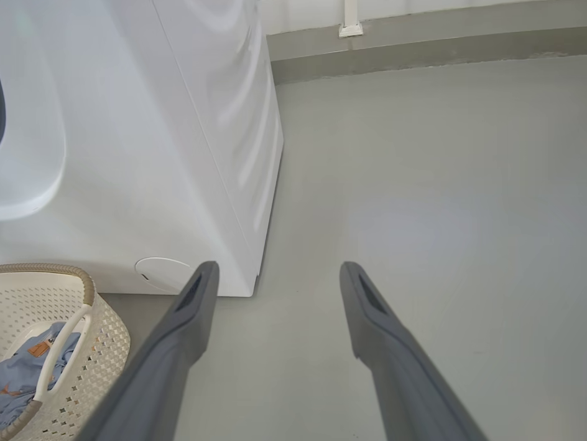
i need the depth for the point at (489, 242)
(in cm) Its depth is about 48.2 cm.
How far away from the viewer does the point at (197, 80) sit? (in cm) The depth is 28.3 cm.
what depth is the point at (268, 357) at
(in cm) About 41.2 cm.
